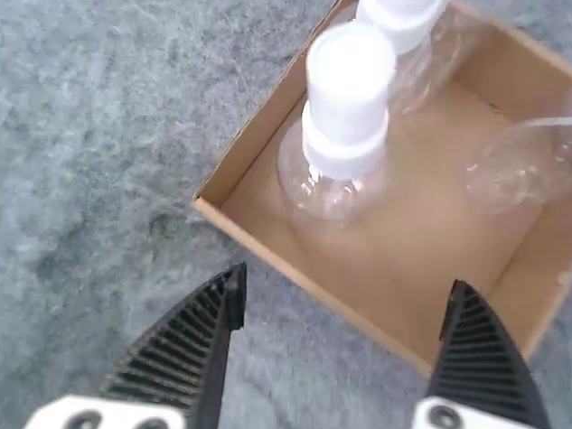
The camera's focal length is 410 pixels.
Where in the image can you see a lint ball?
no lint ball in this image
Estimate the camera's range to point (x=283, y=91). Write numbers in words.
eight inches
